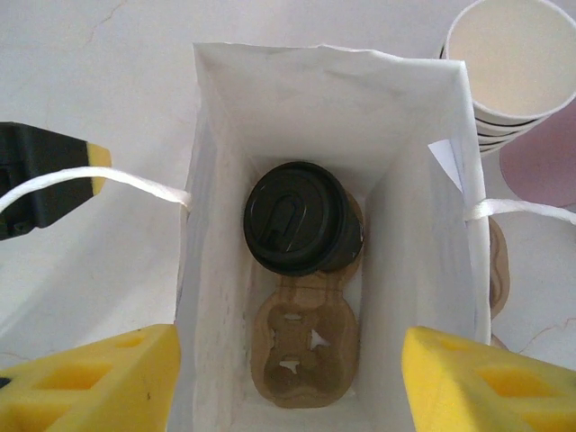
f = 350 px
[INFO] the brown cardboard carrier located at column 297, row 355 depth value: 36.2 centimeters
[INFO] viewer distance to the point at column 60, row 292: 40.4 centimeters
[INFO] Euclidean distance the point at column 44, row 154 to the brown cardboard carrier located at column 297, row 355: 28.3 centimeters
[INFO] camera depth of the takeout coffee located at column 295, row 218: 26.0 centimeters
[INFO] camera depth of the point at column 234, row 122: 21.4 centimeters
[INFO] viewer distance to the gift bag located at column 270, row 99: 18.9 centimeters
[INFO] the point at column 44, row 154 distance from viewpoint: 19.9 centimeters
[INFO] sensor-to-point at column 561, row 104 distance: 21.4 centimeters
